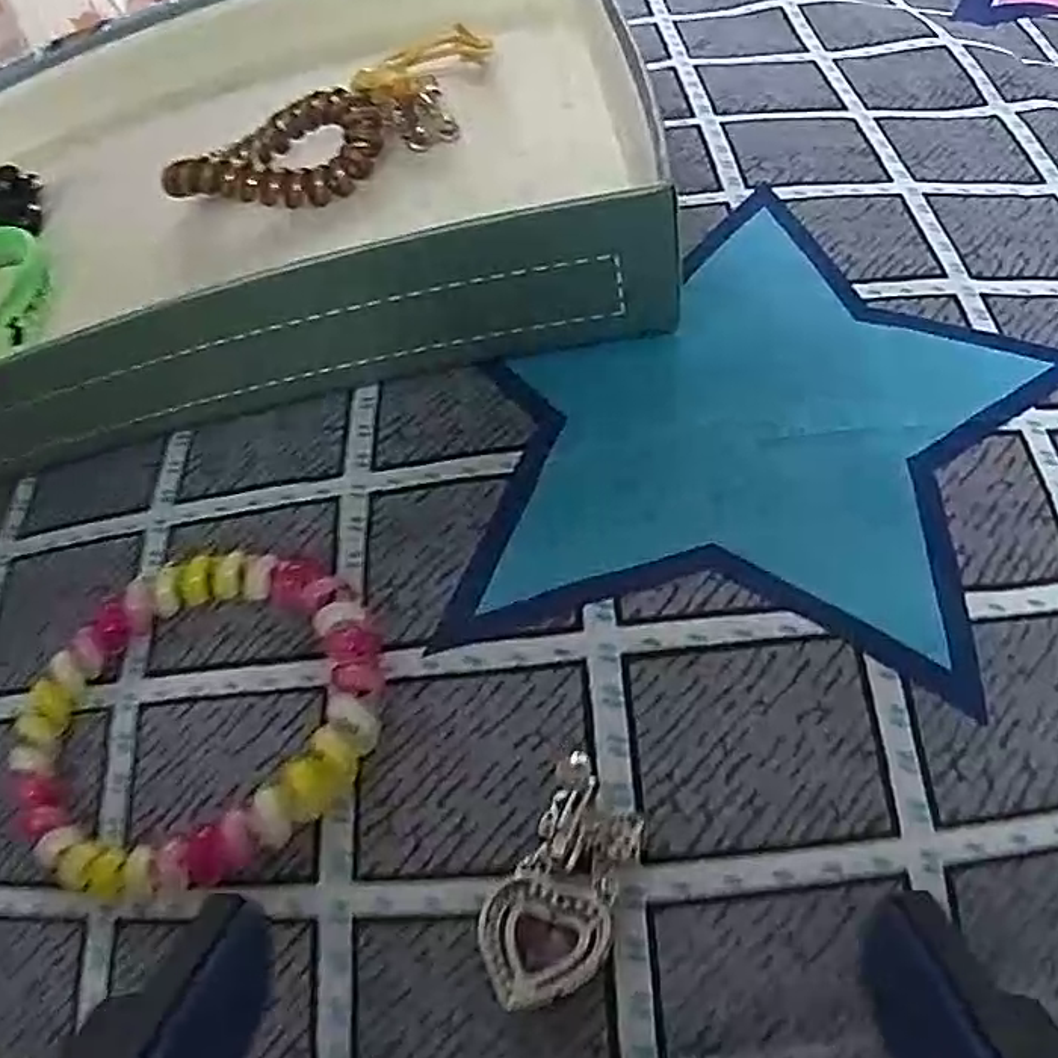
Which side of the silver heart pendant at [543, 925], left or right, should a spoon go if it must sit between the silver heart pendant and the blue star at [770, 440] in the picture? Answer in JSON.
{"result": "right"}
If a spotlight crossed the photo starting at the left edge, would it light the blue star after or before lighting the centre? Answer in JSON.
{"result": "after"}
